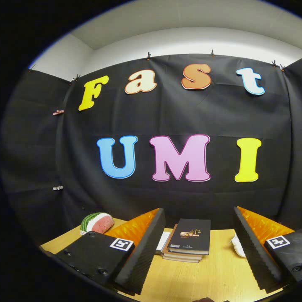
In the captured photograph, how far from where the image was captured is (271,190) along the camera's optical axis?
0.622m

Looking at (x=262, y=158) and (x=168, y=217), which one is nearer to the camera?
(x=262, y=158)

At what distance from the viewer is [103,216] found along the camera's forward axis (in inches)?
29.34

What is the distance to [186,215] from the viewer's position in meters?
0.807

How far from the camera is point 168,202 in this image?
2.766ft

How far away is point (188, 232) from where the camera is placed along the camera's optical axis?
50.5 cm

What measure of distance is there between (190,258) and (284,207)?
81.6 cm

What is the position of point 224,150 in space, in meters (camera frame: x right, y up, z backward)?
(0.430, 0.007, -0.734)

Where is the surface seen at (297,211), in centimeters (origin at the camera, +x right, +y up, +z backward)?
(90.2, -47.8, -41.6)

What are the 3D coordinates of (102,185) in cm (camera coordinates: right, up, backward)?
(-40.2, -28.8, -101.0)

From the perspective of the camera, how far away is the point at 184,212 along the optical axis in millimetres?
810

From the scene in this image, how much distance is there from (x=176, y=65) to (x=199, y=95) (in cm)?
36.0

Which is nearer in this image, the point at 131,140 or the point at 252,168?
the point at 252,168

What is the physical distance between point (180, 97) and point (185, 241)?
90.6 centimetres

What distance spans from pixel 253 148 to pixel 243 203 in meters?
0.424

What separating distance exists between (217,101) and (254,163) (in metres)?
0.518

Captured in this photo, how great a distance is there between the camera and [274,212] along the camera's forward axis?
598 millimetres

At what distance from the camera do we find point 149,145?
88.1 cm

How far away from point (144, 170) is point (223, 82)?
33.70 inches

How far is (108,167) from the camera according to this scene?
0.990 metres

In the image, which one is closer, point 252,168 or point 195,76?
point 252,168
